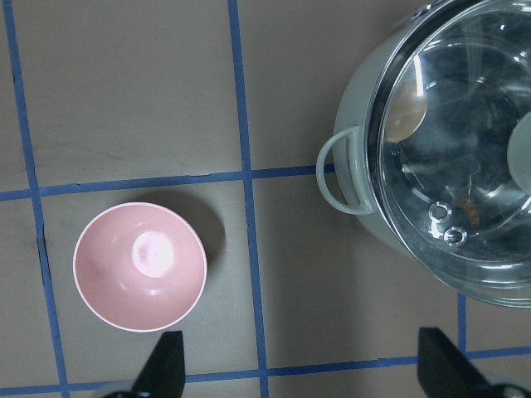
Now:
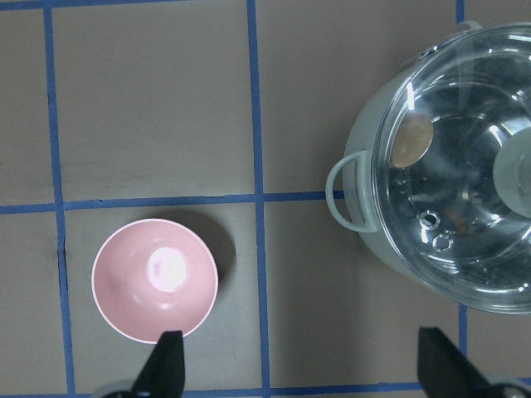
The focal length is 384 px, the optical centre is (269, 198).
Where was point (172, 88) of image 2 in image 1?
[148, 59]
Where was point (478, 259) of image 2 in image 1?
[477, 231]
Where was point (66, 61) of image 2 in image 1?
[29, 34]
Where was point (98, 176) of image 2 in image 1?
[73, 158]
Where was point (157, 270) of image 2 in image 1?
[143, 255]
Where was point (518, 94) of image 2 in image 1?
[521, 55]
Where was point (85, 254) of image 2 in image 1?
[67, 242]
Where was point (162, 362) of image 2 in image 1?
on the gripper
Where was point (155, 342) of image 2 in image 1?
[145, 329]
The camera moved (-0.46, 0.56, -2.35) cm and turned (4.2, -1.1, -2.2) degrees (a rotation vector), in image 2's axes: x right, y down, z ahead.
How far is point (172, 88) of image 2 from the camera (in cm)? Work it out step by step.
Match in image 1: (148, 59)
Lens distortion: small
Without the rotation = (148, 59) rotated by (-4.2, 1.1, 2.2) degrees = (164, 87)
Parallax in x = 164 - 172 = -8 px, too small to triangulate
Depth by eye ≈ 45.0 cm
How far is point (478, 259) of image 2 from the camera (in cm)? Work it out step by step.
Match in image 1: (477, 231)
Lens distortion: small
Without the rotation = (477, 231) rotated by (-4.2, 1.1, 2.2) degrees = (487, 268)
Parallax in x = 487 - 478 = 9 px, too small to triangulate
Depth by eye ≈ 40.7 cm
